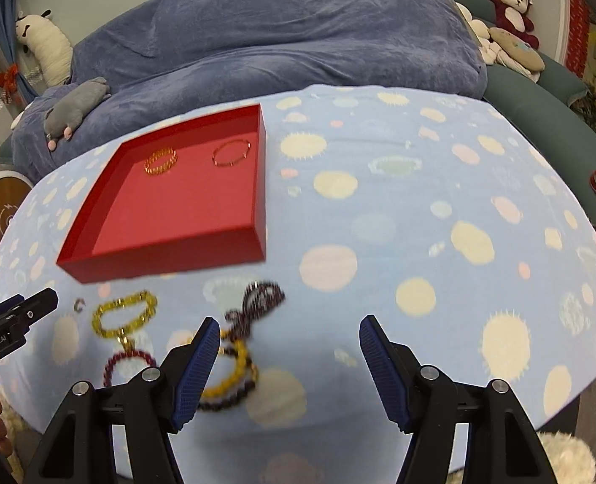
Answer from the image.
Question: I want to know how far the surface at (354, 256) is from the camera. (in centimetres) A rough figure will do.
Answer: 22

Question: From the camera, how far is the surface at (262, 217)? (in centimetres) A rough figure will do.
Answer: 24

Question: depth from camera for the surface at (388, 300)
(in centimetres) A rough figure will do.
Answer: 20

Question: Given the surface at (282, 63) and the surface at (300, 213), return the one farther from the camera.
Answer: surface at (282, 63)

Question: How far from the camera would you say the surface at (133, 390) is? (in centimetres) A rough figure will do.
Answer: 6

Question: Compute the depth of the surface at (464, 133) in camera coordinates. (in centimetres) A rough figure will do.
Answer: 34

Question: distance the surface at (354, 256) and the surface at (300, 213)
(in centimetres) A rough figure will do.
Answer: 7

